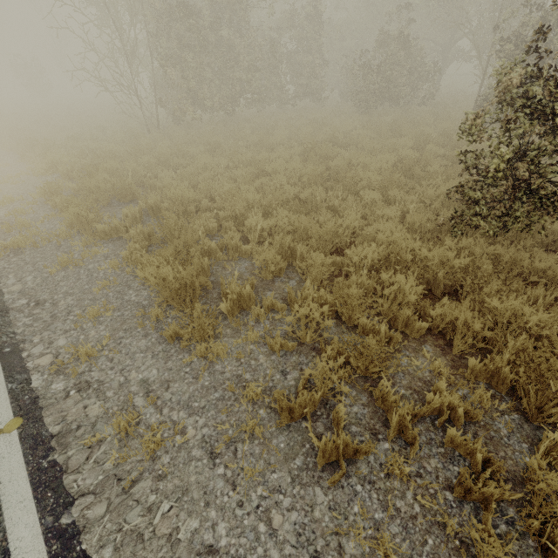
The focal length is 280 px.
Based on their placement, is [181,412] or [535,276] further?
[535,276]

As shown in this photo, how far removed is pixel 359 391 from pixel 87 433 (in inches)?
102

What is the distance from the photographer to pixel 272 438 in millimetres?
2471

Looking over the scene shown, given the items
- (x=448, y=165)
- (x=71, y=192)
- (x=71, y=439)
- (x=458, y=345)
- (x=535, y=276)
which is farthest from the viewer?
(x=448, y=165)

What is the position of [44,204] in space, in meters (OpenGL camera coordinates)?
(-6.11, 1.94, -7.25)

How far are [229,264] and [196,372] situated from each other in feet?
6.85

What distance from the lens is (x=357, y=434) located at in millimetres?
2473

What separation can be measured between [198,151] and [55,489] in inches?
414

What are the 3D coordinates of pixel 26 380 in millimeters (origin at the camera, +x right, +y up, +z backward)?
(-2689, -1082, -2973)

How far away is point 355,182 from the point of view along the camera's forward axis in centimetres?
727

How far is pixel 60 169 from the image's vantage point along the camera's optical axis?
856 centimetres

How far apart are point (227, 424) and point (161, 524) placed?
0.81 m

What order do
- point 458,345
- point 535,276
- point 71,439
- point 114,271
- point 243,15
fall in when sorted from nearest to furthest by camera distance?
point 71,439 → point 458,345 → point 535,276 → point 114,271 → point 243,15

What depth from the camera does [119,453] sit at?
89.4 inches

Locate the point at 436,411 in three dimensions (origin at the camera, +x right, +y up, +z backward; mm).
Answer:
(1447, -1222, -2564)

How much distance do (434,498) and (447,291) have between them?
2.88m

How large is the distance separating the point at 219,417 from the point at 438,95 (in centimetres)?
2591

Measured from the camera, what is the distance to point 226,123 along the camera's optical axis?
1470 cm

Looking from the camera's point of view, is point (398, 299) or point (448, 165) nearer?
point (398, 299)

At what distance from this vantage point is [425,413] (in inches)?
94.7

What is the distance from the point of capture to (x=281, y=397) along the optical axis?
2.39 meters

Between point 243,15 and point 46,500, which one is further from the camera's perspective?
point 243,15

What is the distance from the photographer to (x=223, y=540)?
6.40 ft
